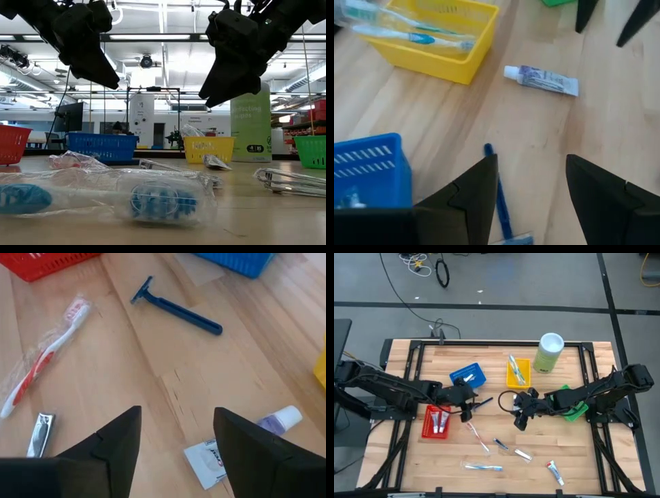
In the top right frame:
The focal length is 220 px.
In the left-right direction, how far is the blue tray near (349, 170) from the fingers? Tell me briefly.

About 17.9 centimeters to the left.

What vertical correction in the tool frame aligns the tool tip with the white mini tube near (542, 79)? Answer in a sentence.

That's 1.4 centimeters up, gripper frame.

Which way is the white mini tube near (542, 79) from the fingertips, left or right, and how far? Tell me briefly.

Looks like 2.7 centimeters to the right.

Please estimate how far the white mini tube near (542, 79) lies ahead of the gripper tips along its pointing axis. Tell me briefly.

19.7 centimeters.

Is the blue tray near (349, 170) beyond where the jaws end up after a 7.7 centimeters advance along their pointing direction? Yes or no?

yes

